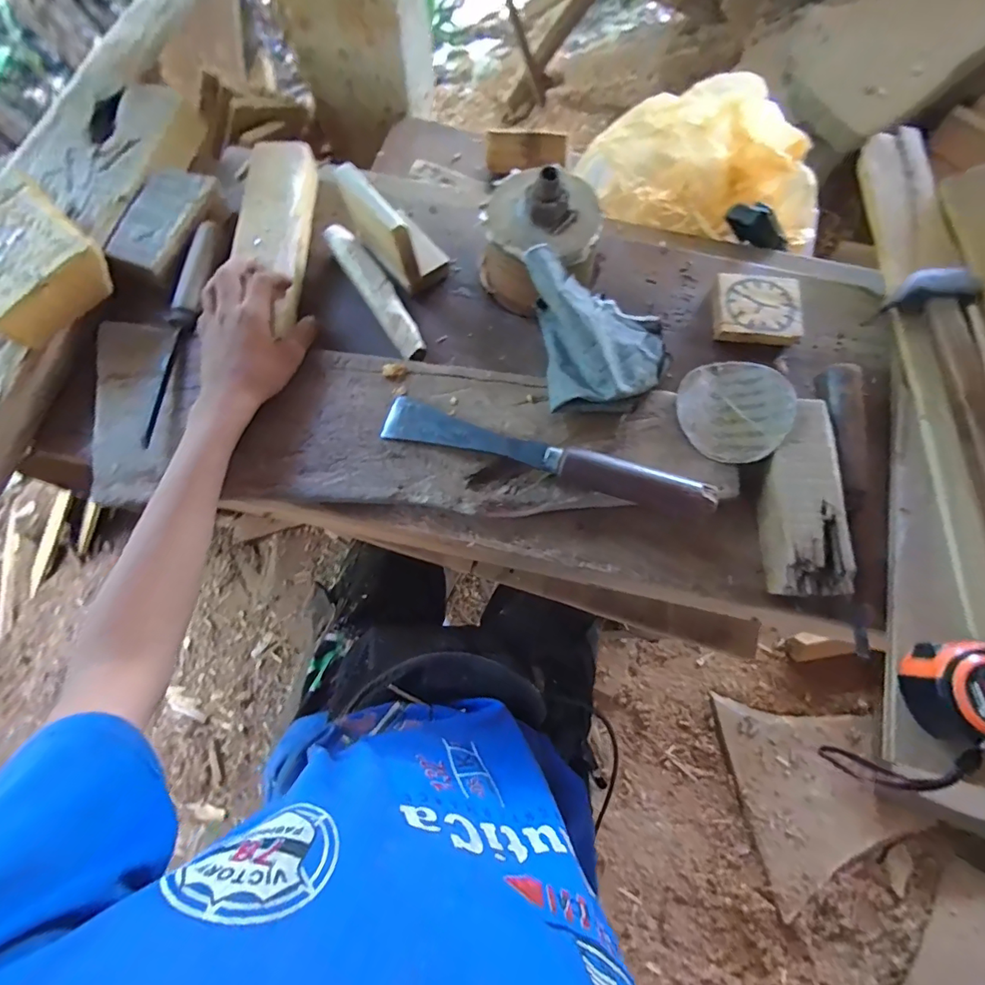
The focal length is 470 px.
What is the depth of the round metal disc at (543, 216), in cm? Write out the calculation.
Opposite edges: (484, 215), (603, 215)
True size: about 9.9 cm
Size in pixels = 603 - 484 = 119 px
Distance = focal length * true size / size in pixels = 470 * 9.9 / 119 = 39.1 cm
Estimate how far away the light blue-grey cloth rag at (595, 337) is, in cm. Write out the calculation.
Opposite edges: (552, 252), (552, 411)
True size: about 13.7 cm
Size in pixels = 411 - 252 = 159 px
Distance = focal length * true size / size in pixels = 470 * 13.7 / 159 = 40.5 cm
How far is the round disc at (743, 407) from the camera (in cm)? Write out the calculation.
Opposite edges: (675, 413), (797, 413)
True size: about 10.1 cm
Size in pixels = 797 - 675 = 122 px
Distance = focal length * true size / size in pixels = 470 * 10.1 / 122 = 38.9 cm
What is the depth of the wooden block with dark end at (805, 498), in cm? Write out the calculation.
Opposite edges: (798, 399), (830, 596)
True size: about 16.1 cm
Size in pixels = sqrt((830 - 798)^2 + (596 - 399)^2) = 200 px
Distance = focal length * true size / size in pixels = 470 * 16.1 / 200 = 37.8 cm
